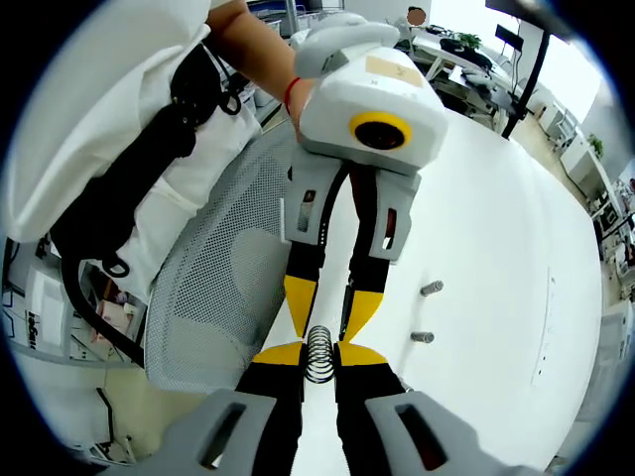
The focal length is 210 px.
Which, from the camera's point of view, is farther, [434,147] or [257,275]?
[257,275]

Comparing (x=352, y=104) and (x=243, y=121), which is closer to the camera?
(x=352, y=104)

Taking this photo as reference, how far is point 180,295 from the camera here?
0.217 metres

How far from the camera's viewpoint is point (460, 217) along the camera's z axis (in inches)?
13.69

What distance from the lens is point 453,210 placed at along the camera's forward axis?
35.4 cm

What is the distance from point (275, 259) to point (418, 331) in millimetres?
260

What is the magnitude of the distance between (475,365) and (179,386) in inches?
18.01

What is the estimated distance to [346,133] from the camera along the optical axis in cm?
9.0

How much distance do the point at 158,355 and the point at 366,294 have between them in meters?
0.248

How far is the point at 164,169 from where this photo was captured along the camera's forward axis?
0.130 m

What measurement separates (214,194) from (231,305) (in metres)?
0.161

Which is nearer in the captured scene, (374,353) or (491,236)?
(374,353)

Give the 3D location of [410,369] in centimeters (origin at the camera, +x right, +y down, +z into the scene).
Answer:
(13.7, 19.0, 26.0)

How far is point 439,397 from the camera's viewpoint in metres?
0.233

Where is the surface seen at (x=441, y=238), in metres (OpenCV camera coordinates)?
(0.217, -0.014, 0.335)

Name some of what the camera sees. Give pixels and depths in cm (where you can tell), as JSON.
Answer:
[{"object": "grey mesh chair", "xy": [223, 288]}, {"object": "spring", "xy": [317, 349], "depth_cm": 11.2}]

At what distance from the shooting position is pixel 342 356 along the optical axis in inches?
3.54

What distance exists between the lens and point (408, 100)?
0.062 metres
